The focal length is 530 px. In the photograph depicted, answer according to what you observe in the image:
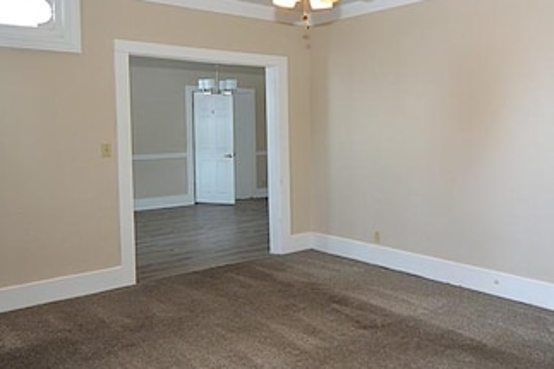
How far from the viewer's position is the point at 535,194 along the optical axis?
12.5ft

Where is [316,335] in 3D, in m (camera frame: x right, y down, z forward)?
(0.29, 1.01, 3.66)

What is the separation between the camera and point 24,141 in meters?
4.60

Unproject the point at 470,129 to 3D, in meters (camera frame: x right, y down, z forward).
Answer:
(1.64, -0.46, 4.26)

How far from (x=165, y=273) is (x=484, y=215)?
3.08 meters

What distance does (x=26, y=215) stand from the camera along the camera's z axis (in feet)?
15.3

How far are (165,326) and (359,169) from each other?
2460 mm

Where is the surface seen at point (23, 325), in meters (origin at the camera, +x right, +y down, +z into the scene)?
(-1.75, 0.99, 4.30)

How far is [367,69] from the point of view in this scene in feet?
17.2

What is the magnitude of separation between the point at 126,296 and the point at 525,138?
3530 millimetres

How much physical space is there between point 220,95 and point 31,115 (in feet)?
18.1

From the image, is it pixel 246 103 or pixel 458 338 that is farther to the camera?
pixel 246 103

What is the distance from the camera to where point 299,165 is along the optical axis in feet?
19.7

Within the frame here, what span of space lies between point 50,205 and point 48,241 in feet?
0.95

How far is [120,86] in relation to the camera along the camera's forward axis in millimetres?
4945

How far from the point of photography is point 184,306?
4.47 metres

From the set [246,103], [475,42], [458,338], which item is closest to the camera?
[458,338]

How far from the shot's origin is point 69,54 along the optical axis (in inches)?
185

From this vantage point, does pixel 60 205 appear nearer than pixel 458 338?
No

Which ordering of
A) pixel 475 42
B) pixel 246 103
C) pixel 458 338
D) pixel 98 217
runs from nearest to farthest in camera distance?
pixel 458 338 < pixel 475 42 < pixel 98 217 < pixel 246 103

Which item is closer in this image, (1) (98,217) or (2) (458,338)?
(2) (458,338)

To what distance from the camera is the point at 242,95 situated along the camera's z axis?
1018 cm

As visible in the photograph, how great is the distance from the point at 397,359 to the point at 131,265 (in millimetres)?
2794
